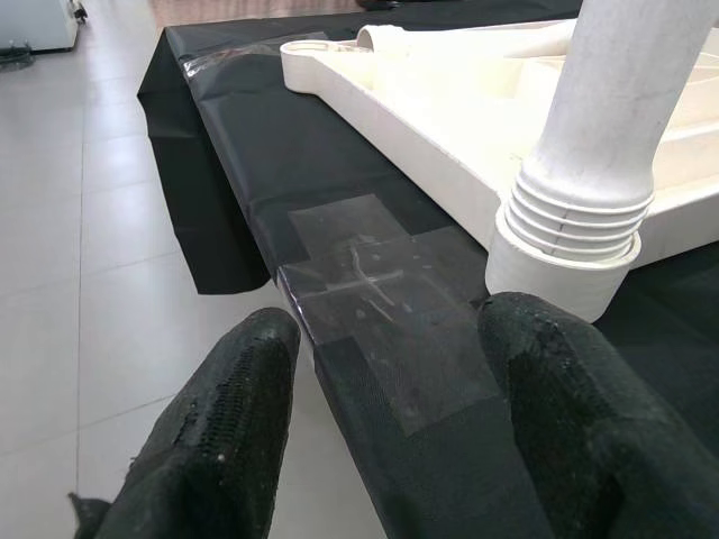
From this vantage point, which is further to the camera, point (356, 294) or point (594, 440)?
point (356, 294)

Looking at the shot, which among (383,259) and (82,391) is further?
(82,391)

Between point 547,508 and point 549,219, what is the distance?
0.111m

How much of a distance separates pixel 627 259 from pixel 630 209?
2.3cm

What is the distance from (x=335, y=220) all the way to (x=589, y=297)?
0.442 ft

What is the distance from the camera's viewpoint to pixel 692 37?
0.128 m

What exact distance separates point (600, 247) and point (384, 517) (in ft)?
0.387

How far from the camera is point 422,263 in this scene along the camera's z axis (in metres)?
0.229

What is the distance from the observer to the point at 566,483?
6.7cm

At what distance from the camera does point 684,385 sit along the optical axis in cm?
17.1

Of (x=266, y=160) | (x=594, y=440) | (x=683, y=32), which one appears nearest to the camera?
(x=594, y=440)

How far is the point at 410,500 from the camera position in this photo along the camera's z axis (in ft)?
0.457

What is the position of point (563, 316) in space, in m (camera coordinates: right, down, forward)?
(0.035, 0.008, 0.080)

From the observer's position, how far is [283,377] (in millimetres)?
85

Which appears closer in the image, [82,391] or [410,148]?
[410,148]

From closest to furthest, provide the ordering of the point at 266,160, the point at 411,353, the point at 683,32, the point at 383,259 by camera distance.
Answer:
1. the point at 683,32
2. the point at 411,353
3. the point at 383,259
4. the point at 266,160

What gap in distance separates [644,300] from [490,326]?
5.93 inches

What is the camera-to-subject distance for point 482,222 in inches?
8.98

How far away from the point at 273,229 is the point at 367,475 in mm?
143

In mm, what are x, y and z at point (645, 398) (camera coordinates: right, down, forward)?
(38, 18, 62)

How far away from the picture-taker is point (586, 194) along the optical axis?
0.509 feet

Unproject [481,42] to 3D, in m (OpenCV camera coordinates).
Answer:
(0.101, -0.196, 0.391)

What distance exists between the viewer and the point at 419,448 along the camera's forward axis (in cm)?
15.2
